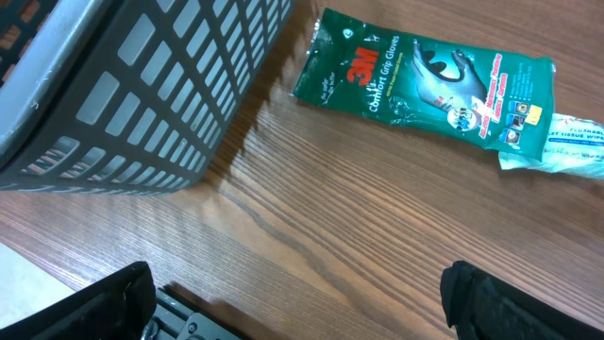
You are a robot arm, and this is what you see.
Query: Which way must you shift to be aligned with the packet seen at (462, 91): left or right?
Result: right
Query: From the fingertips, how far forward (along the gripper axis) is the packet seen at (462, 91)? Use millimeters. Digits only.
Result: 307
